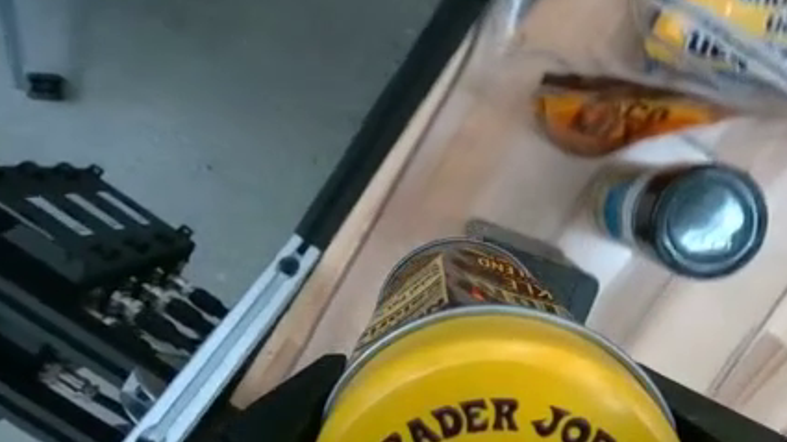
For the TCP to reach the blue ramen pack seen at <786, 30>, what translation is needed in the TCP frame?
6.0 inches right; 2.7 inches up; 7.7 inches forward.

From the jaws, how far left or right is the brown packet seen at <619, 113>?
2.8 inches right.

What's the distance from the claw tips to the small dark bottle seen at <702, 219>?
6.0 inches.

Which direction along the image's vertical axis must the gripper shift to point at the brown packet seen at <619, 113>?
Up.

